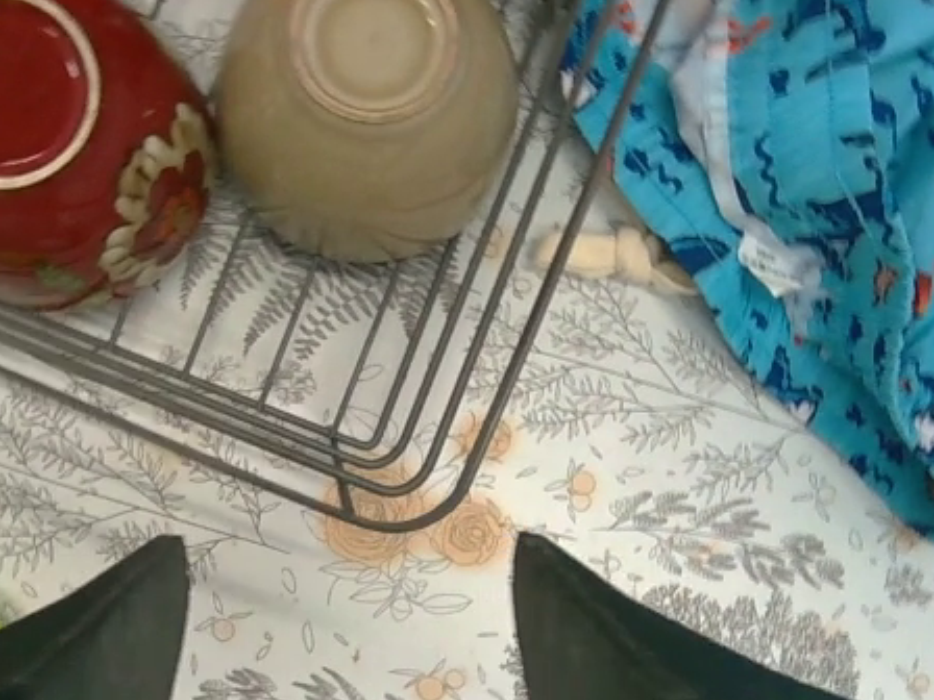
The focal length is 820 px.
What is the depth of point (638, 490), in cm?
34.3
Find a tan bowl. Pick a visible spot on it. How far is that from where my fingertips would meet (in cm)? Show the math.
Where the fingertips would meet: at (349, 552), depth ≈ 14.9 cm
Tan bowl: at (367, 84), depth ≈ 24.9 cm
Forward = object depth − fingertip depth = 24.9 − 14.9 = 10.0 cm
Right of the fingertips ≈ 0.5 cm
Down from the fingertips ≈ -13.0 cm
Distance = √(forward² + right² + down²) = √(10.0² + 0.5² + (-13.0)²) = 16.4 cm
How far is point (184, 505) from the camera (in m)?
0.333
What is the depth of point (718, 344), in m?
0.342
